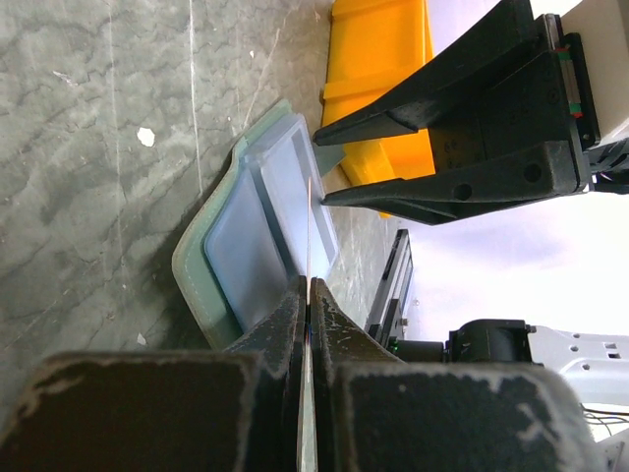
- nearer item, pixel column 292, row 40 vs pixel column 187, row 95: pixel column 187, row 95
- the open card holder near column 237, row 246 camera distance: 14.6 cm
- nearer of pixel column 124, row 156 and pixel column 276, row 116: pixel column 124, row 156
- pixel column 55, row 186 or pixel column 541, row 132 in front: pixel column 55, row 186
